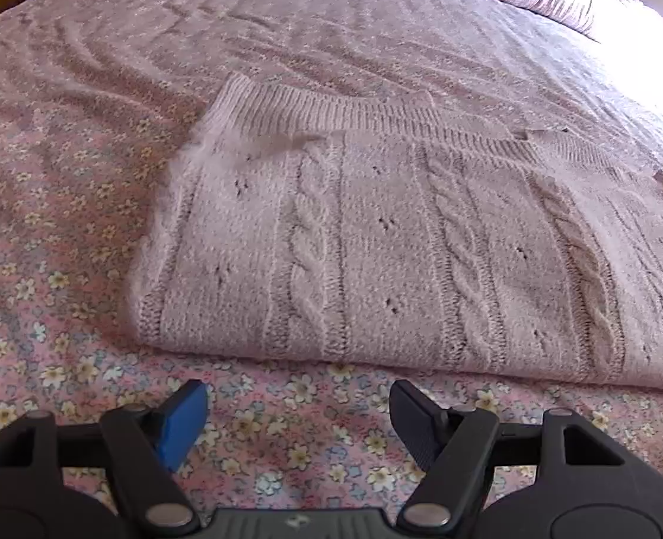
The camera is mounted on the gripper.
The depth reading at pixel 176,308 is 6.6 in.
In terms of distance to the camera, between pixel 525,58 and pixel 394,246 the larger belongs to pixel 525,58.
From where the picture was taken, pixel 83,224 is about 8.4 in away.
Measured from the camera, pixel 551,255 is 9.1 in away.
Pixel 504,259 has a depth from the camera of 8.8 in.
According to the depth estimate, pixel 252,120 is 11.1 in from the camera.
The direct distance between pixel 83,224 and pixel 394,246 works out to 6.6 in.
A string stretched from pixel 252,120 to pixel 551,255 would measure 8.2 in.
